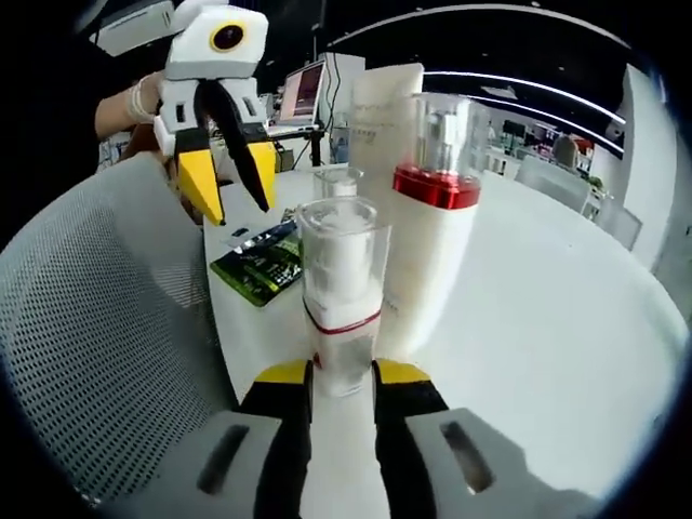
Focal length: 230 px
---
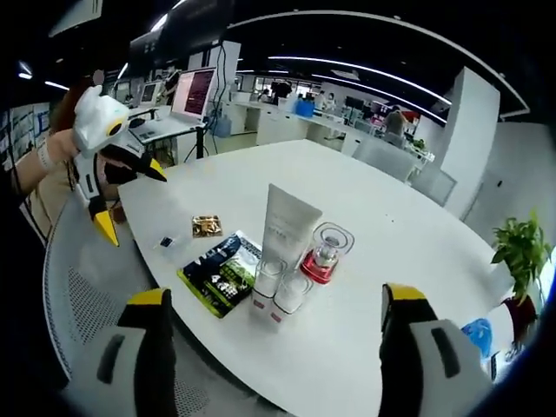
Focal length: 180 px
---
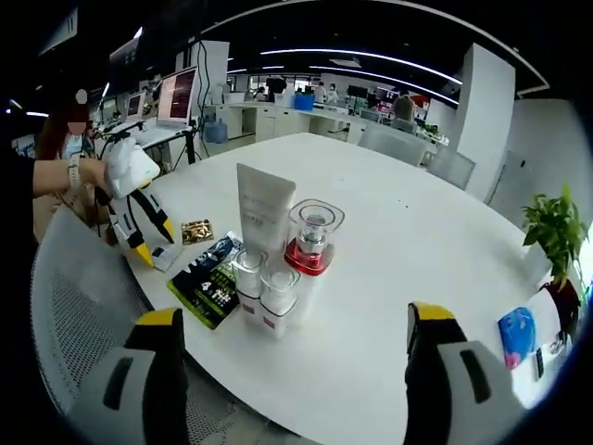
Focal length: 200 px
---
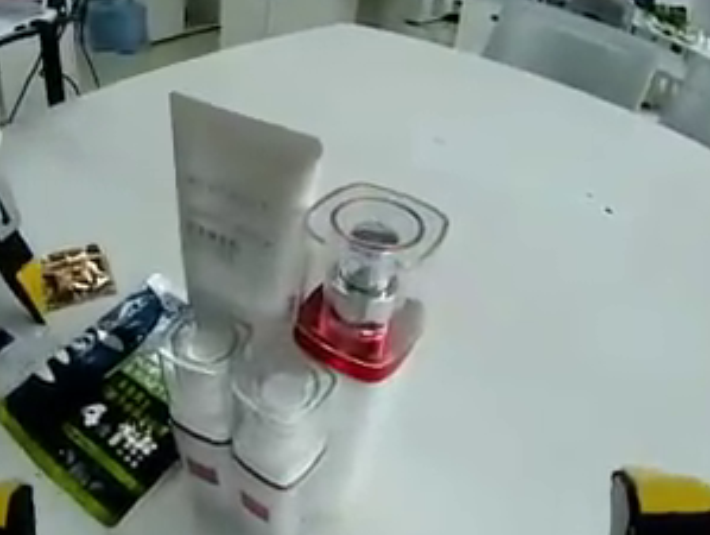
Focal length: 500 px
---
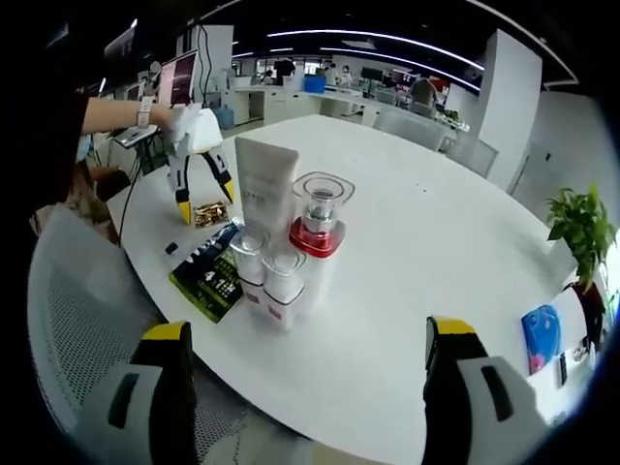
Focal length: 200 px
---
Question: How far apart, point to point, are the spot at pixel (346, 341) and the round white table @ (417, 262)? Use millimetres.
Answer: 186 mm

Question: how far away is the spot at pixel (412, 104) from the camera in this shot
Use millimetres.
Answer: 2792 mm

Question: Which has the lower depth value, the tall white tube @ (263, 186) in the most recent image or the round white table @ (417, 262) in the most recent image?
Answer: the tall white tube

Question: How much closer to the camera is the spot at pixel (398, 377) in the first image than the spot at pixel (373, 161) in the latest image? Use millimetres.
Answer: 514 mm

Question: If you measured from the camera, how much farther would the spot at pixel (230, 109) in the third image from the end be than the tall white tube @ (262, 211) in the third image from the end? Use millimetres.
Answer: 2919 mm

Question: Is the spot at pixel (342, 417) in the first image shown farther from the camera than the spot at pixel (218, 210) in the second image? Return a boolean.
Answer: false

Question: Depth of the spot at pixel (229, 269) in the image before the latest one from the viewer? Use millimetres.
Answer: 168 mm

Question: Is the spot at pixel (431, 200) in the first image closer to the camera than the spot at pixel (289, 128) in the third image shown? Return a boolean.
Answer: true

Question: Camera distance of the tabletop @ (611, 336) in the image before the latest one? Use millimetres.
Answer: 366 mm

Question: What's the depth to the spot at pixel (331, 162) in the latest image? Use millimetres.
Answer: 557 mm

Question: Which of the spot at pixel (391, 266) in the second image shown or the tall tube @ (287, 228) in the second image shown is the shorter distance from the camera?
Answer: the tall tube @ (287, 228) in the second image shown

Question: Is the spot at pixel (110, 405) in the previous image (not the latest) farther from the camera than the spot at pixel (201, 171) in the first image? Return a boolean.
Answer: true

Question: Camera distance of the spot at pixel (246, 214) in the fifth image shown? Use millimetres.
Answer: 172 mm

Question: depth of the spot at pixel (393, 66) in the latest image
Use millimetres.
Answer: 3430 mm

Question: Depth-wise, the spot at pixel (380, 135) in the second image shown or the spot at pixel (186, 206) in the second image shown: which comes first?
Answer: the spot at pixel (186, 206) in the second image shown

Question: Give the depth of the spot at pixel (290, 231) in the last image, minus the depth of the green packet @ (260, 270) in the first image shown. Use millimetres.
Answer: -79 mm

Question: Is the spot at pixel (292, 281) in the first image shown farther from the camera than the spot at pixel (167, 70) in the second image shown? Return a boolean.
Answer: false

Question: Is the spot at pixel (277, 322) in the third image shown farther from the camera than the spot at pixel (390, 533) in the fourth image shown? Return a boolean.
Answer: false

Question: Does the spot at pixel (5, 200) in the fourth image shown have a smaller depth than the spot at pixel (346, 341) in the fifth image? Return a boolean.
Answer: false

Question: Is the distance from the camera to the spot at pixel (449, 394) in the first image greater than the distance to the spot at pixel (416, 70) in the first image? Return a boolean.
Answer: true

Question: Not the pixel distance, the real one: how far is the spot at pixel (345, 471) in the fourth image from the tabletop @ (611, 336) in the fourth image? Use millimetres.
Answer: 269 mm

